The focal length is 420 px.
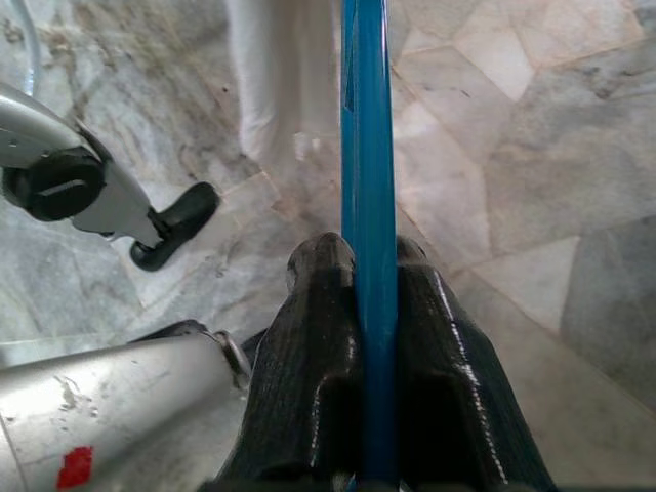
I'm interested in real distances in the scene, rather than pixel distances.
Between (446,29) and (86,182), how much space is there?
2.188ft

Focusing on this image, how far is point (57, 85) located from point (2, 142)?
60.2 cm

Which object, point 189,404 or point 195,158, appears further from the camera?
point 195,158

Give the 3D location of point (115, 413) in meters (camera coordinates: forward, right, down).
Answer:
(0.222, -0.114, 0.090)

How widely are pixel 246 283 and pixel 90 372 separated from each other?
18.51 inches

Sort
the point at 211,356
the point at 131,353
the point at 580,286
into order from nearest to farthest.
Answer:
the point at 131,353
the point at 211,356
the point at 580,286

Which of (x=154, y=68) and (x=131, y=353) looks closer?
(x=131, y=353)

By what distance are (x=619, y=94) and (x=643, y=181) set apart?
0.160 meters

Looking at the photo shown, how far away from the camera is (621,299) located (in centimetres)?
64.5

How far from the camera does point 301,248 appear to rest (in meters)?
0.089

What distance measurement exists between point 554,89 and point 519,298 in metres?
0.375

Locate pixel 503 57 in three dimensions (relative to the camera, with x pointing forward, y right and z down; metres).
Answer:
(0.740, 0.315, -0.338)

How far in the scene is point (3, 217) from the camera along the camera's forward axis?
77.2cm

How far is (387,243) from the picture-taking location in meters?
0.068

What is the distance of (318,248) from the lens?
0.082m

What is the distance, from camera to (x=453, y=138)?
712mm

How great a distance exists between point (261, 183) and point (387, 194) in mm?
671

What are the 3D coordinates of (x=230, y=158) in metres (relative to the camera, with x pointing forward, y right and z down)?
(0.737, -0.175, -0.156)

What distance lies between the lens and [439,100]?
0.728m

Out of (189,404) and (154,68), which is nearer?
(189,404)

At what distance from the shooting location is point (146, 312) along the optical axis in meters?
0.710

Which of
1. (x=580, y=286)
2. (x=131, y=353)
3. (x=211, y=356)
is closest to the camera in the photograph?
(x=131, y=353)

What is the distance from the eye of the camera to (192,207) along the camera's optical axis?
2.293 feet
